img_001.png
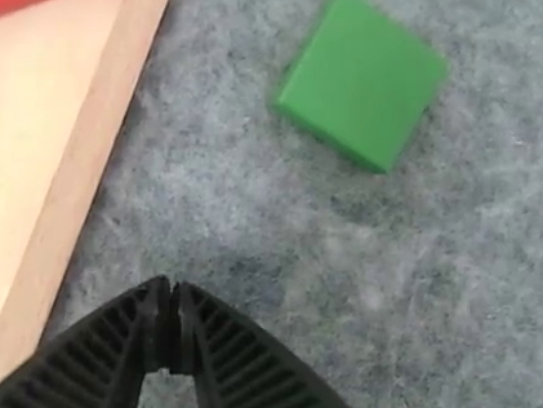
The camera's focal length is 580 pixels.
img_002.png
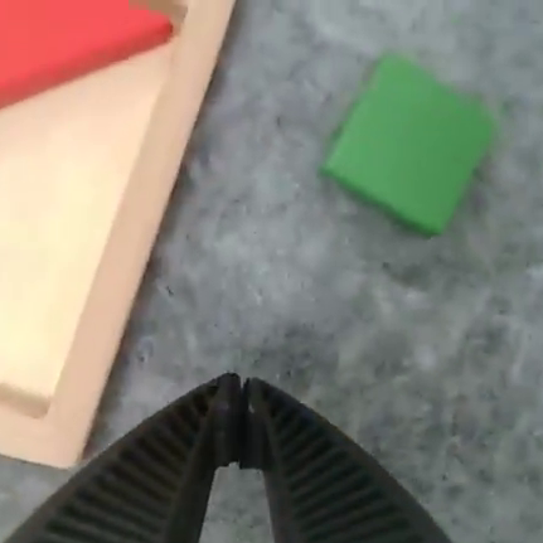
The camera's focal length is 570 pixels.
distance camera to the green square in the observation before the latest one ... 152 mm
